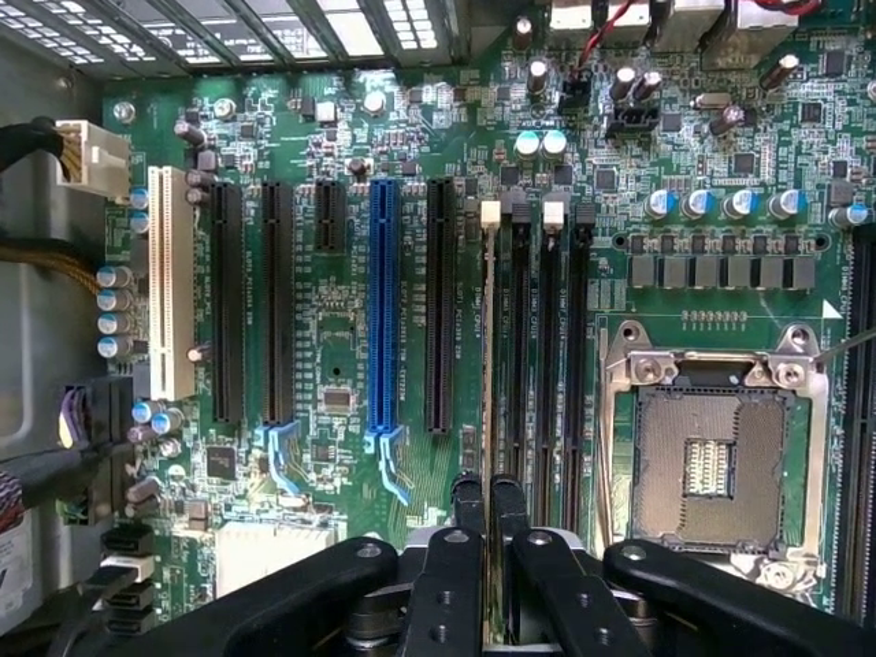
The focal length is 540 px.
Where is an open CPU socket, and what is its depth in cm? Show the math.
Location: (711, 459)
Endpoints: (597, 452), (823, 459)
Span in pixels = √((823 - 597)² + (459 - 452)²) = 226 px
Actual span ≈ 7.7 cm
Distance = focal length × actual span / span in pixels = 540 × 7.7 / 226 = 18.4 cm
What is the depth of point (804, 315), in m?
0.183
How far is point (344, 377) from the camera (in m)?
0.204
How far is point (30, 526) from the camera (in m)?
0.195
